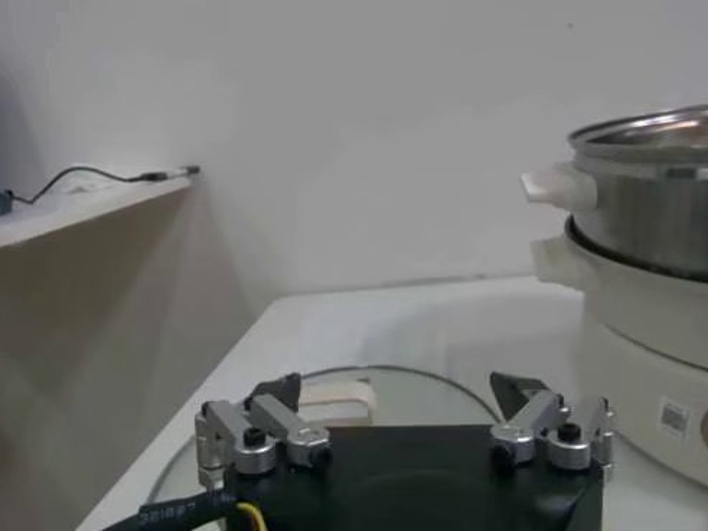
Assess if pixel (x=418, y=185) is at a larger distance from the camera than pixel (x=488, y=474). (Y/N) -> Y
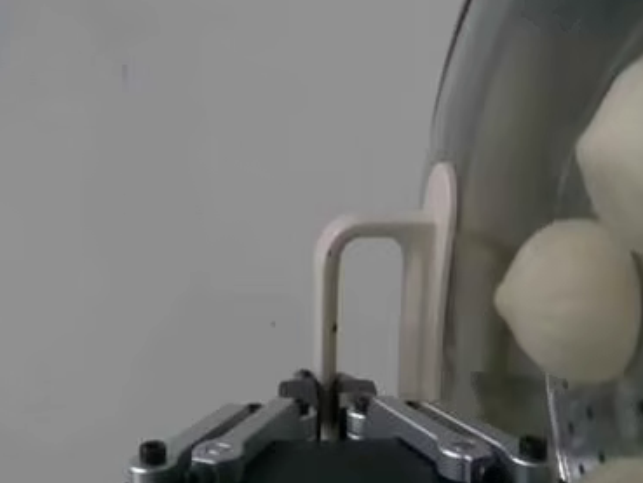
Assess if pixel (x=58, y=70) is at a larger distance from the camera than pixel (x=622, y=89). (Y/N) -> Y
